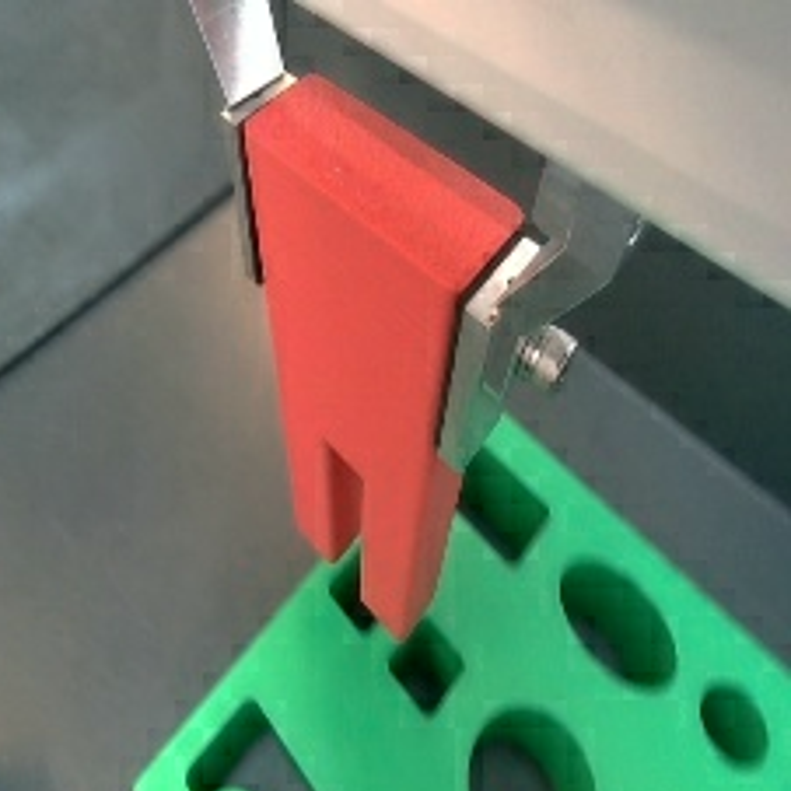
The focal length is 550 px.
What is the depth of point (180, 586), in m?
0.32
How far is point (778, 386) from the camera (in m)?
0.30
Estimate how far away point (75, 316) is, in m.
0.41
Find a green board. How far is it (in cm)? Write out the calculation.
Position in the image: (659, 729)
Endpoints: (243, 657), (768, 657)
Apparent size = 768 - 243 = 525 px
True size ≈ 23.3 cm
Distance = focal length × true size / apparent size = 550 × 23.3 / 525 = 24.4 cm
